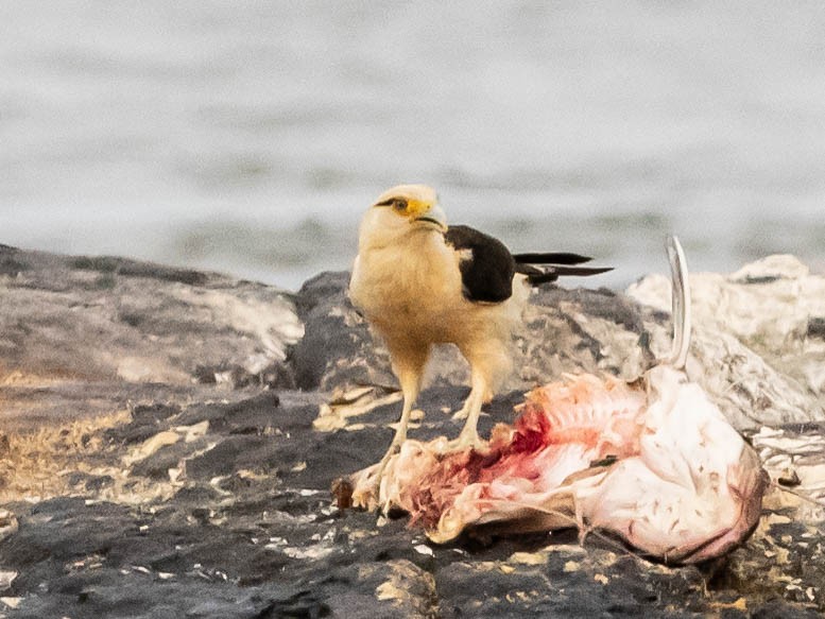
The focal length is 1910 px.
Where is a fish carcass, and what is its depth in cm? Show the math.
Pixel: (593, 464)
Endpoints: (354, 489), (752, 448)
Size in the image = sqrt((752 - 354)^2 + (489 - 448)^2) = 400 px
Real size ≈ 46.0 cm
Depth = focal length * real size / size in the image = 1910 * 46.0 / 400 = 219.7 cm
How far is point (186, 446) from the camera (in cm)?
267.0
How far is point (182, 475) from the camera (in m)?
2.548
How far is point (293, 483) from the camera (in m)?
2.489
